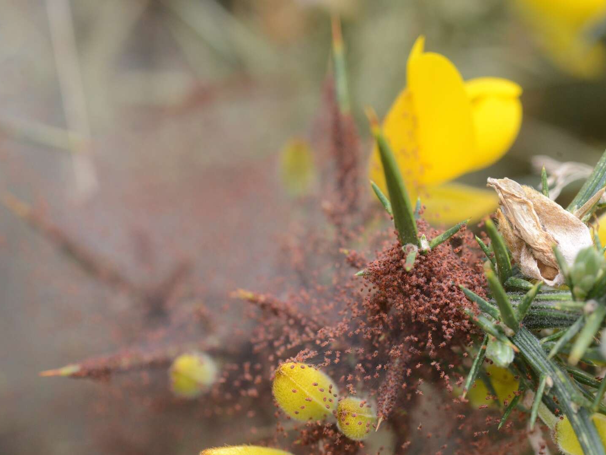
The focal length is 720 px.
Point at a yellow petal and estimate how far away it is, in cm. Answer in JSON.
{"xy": [440, 116], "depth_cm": 8.0}
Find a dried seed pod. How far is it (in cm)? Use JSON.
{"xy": [537, 230], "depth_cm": 6.4}
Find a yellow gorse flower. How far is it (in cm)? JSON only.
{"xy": [448, 135], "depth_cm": 8.1}
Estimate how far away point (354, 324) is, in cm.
7.3
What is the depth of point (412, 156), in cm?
8.3
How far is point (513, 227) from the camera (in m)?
0.07
